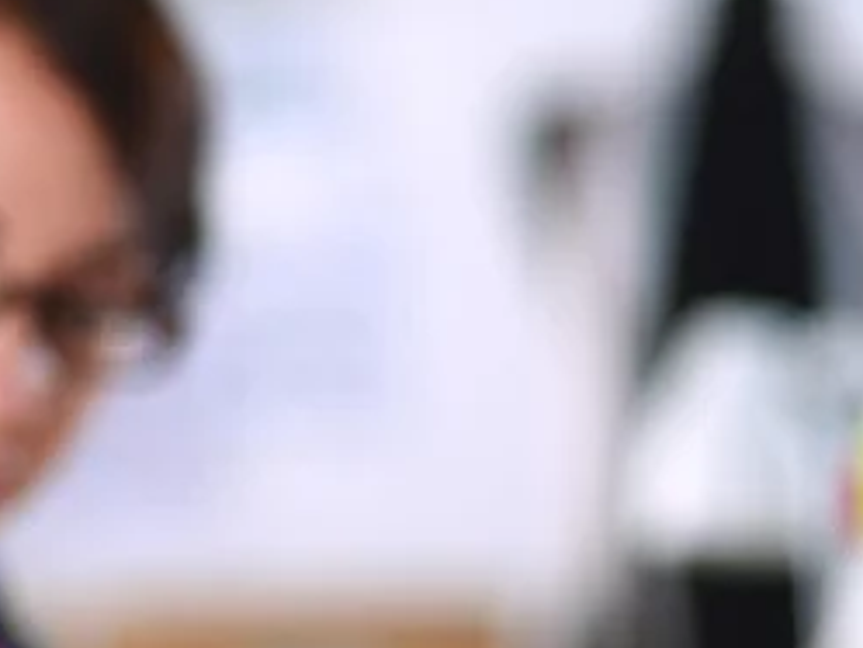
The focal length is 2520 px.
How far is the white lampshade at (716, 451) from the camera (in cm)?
262.5
